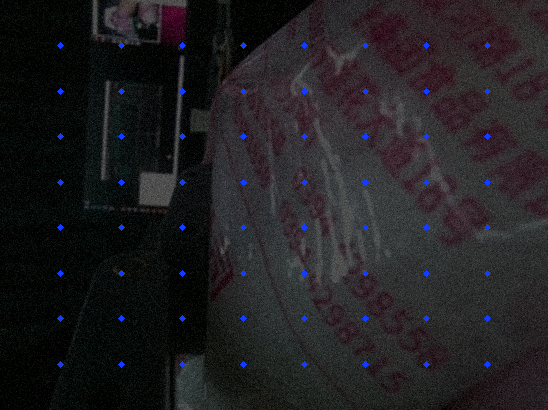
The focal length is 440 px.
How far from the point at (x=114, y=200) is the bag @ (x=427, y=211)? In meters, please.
Approx. 2.07 m

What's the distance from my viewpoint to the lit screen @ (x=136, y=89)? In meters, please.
Approx. 1.91 m

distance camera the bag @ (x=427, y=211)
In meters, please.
Approx. 0.06 m

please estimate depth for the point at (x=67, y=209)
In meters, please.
Approx. 2.39 m

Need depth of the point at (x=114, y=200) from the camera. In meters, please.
Approx. 1.99 m

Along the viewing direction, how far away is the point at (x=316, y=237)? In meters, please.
Approx. 0.07 m

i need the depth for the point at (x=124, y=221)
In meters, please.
Approx. 2.07 m

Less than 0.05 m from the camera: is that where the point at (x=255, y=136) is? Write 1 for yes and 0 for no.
0

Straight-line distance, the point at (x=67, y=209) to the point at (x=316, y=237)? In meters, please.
Approx. 2.59 m

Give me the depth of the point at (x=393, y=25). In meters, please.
Approx. 0.07 m

